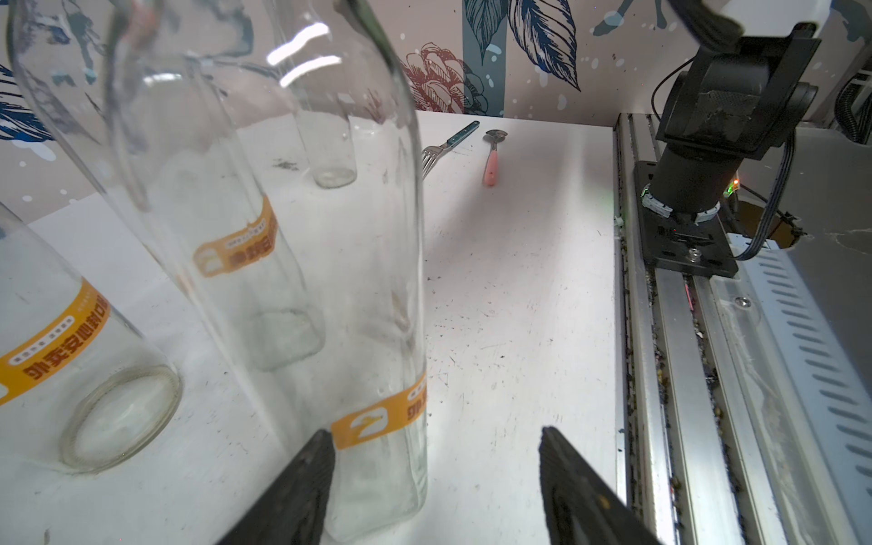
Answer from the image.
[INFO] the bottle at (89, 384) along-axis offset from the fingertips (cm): 5.9
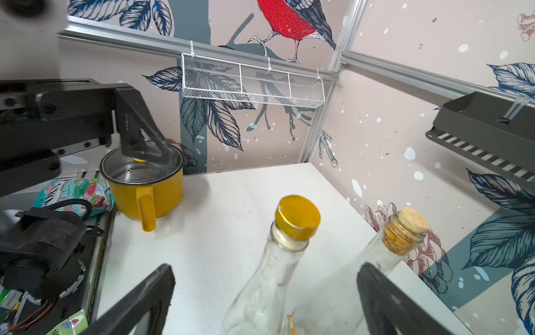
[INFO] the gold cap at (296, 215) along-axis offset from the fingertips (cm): 3.1
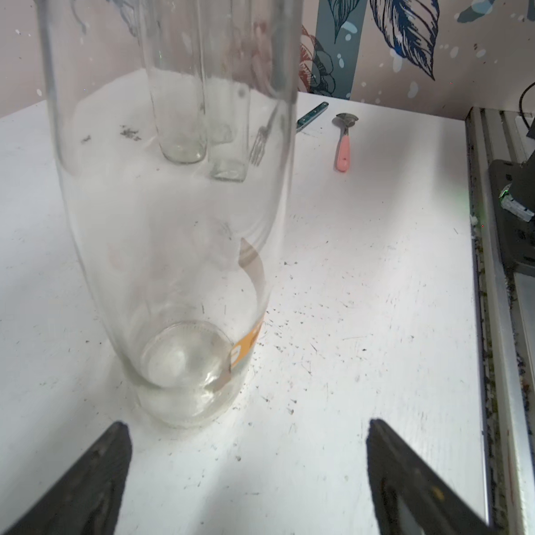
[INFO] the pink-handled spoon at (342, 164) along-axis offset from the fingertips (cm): 34.5
